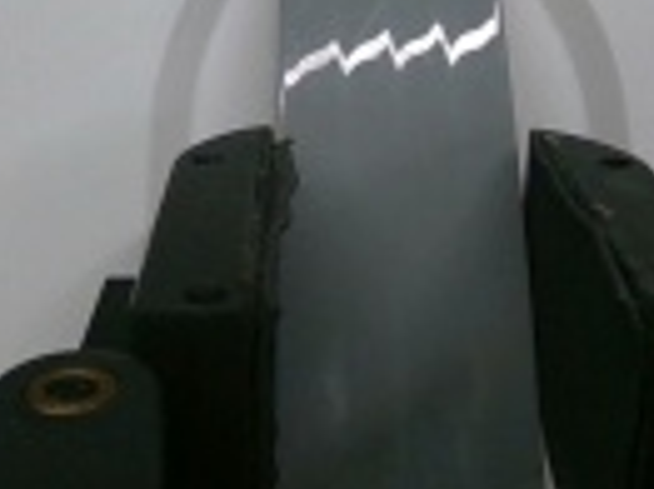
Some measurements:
Query: Depth estimate for the point at (x=486, y=197), please. I need it in inches.
Result: 3.9 inches
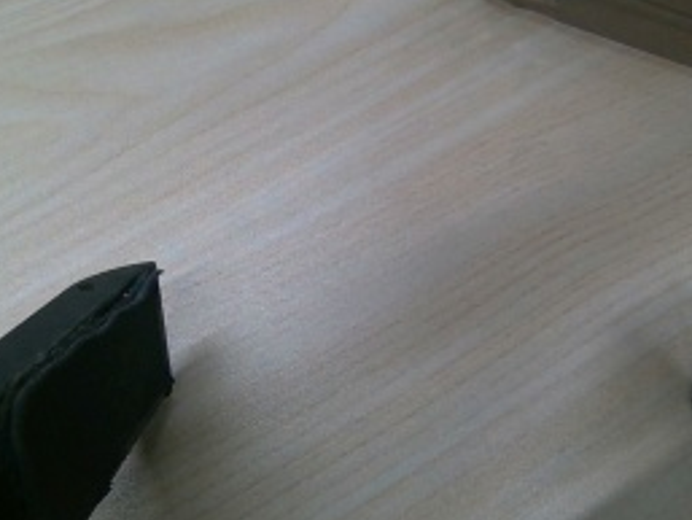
Query: Depth estimate for the point at (x=284, y=66), please. I need it in inches.
Result: 5.3 inches
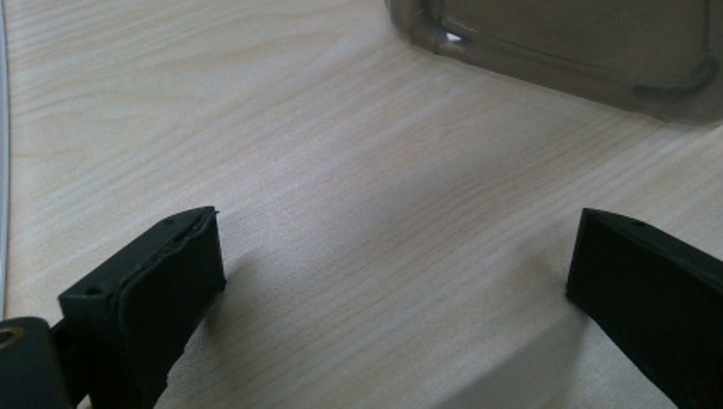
Query: Depth estimate for the point at (x=171, y=166), please. I need it in inches.
Result: 4.6 inches
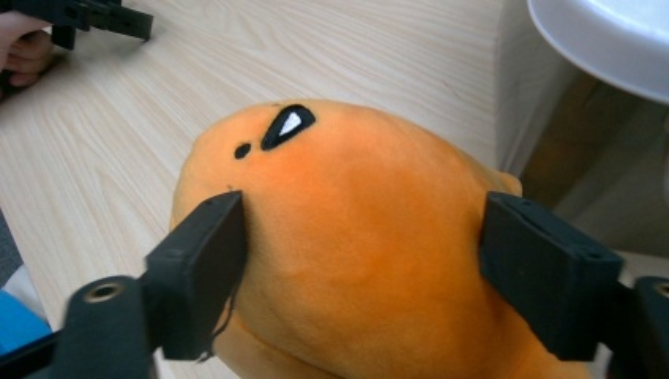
Query: Depth estimate for the point at (x=537, y=278), please. I need it in inches.
Result: 2.8 inches
